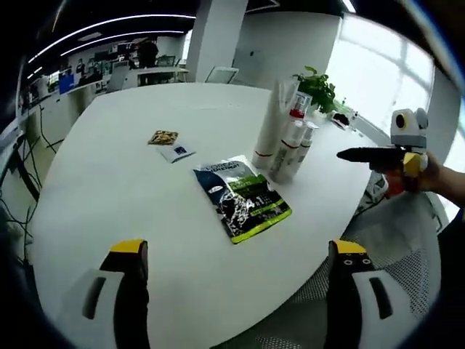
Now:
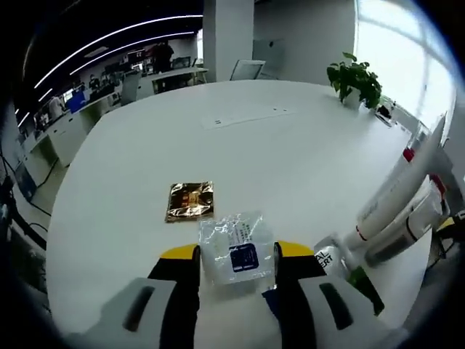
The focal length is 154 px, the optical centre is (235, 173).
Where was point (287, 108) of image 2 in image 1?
[240, 105]
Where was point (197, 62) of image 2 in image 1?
[180, 62]
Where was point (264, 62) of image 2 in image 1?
[237, 70]
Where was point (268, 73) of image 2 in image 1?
[244, 80]
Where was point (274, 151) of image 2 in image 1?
[218, 123]
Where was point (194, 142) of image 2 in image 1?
[171, 115]
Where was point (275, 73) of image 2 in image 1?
[250, 81]
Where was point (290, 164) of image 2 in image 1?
[226, 129]
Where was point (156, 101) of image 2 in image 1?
[141, 91]
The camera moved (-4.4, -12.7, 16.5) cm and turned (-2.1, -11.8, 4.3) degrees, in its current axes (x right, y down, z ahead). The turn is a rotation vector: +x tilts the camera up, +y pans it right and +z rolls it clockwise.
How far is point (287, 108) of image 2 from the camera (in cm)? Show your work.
In image 1: (240, 105)
Lens distortion: too large to triangulate
Depth ≈ 47.9 cm
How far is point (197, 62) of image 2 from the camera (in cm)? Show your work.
In image 1: (180, 62)
Lens distortion: too large to triangulate
Depth ≈ 367.3 cm
